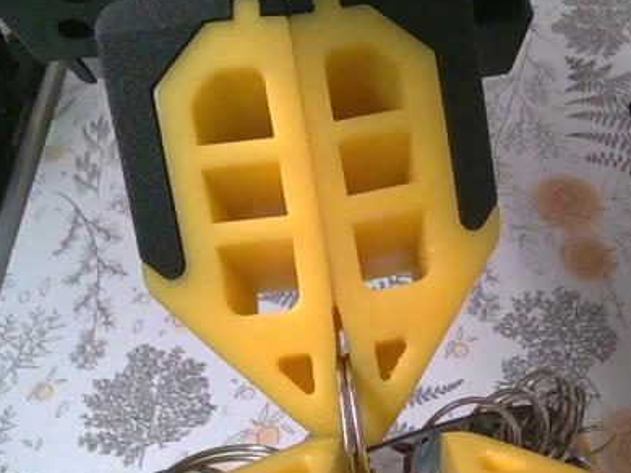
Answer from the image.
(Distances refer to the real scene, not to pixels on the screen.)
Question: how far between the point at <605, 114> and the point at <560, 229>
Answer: 106 mm

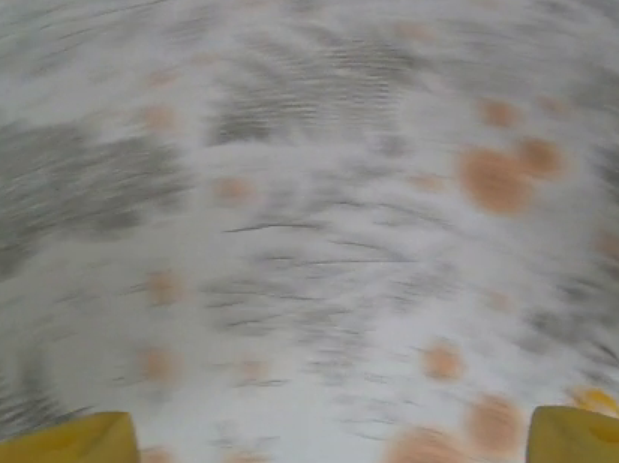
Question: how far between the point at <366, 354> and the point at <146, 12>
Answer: 236 mm

